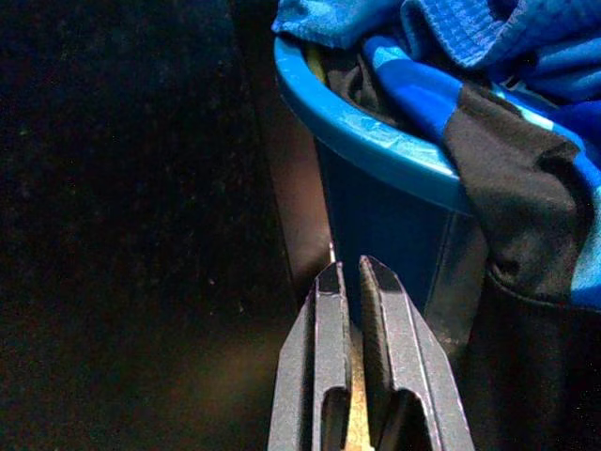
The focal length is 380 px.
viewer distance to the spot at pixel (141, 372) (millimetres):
202
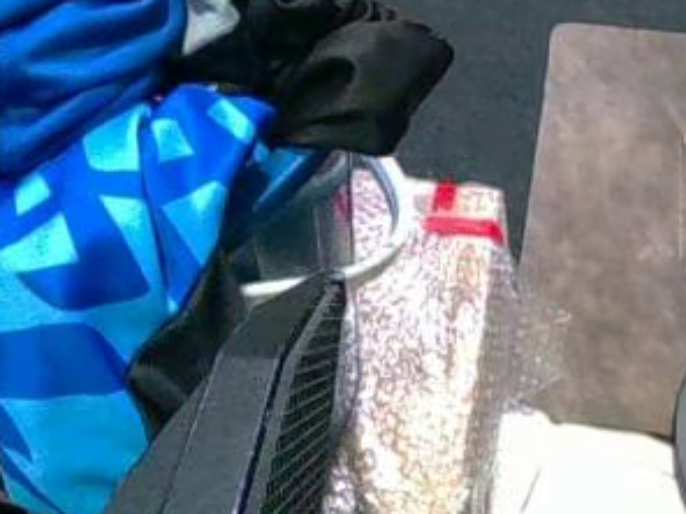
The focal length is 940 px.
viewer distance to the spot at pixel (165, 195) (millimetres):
318
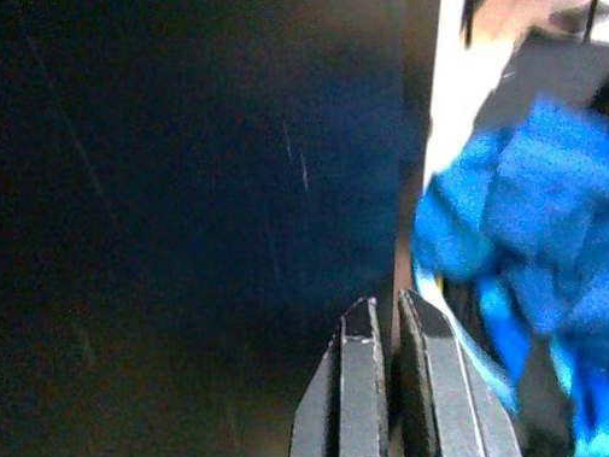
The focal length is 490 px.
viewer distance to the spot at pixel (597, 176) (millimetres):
321
